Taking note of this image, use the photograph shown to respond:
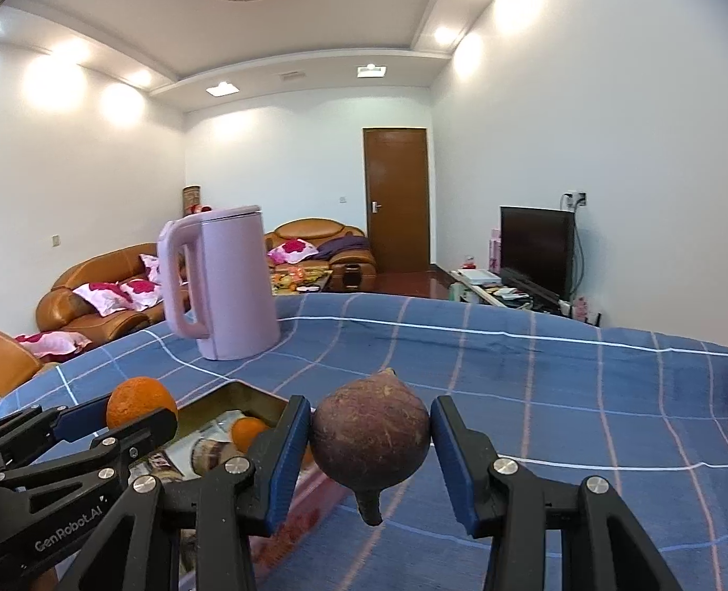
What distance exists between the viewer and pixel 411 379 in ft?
1.183

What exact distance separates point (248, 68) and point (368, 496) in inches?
161.94

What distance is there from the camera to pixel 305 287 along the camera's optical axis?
2.122m

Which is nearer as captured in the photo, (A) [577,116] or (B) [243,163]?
(A) [577,116]

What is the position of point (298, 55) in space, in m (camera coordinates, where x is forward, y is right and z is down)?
(2.827, -0.731, -2.700)

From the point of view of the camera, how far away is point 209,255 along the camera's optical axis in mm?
396

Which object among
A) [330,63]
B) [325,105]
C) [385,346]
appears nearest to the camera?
[385,346]

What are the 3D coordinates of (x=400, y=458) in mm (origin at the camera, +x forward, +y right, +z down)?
(95, 12, 53)

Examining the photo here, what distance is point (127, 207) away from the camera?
2.736 meters

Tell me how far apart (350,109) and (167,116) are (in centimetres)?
253.1

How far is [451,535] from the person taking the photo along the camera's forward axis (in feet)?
0.526

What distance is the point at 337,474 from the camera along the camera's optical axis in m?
0.096

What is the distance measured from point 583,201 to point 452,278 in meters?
2.374

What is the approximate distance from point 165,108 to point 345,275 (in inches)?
135.08

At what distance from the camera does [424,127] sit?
158.16 inches

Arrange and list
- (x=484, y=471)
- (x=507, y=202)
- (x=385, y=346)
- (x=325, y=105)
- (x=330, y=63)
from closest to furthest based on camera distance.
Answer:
(x=484, y=471), (x=385, y=346), (x=507, y=202), (x=330, y=63), (x=325, y=105)

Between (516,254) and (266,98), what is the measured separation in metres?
3.938

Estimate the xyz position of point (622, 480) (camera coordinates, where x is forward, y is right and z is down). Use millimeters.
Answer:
(165, 211, 145)

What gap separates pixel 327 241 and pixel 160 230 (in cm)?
215.6

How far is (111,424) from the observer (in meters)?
0.125

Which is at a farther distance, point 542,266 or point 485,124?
point 485,124

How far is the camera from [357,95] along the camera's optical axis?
3.869 m

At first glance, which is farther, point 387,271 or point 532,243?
point 387,271
